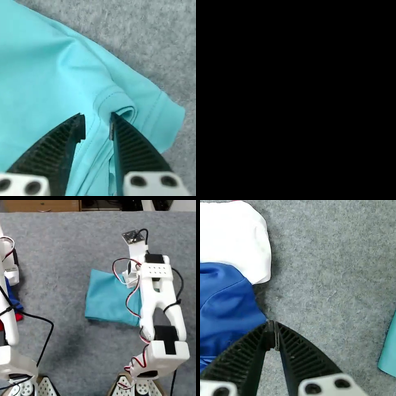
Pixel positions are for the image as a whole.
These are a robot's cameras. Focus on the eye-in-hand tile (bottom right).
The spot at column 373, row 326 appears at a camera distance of 29.1 cm.
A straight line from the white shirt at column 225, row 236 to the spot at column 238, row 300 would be 7.9 cm long.
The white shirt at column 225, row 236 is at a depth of 22.0 cm.
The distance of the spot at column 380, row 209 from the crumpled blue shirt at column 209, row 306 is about 26.8 cm.
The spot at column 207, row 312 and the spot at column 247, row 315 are 5.3 cm apart.
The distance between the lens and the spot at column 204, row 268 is 19.5 cm.
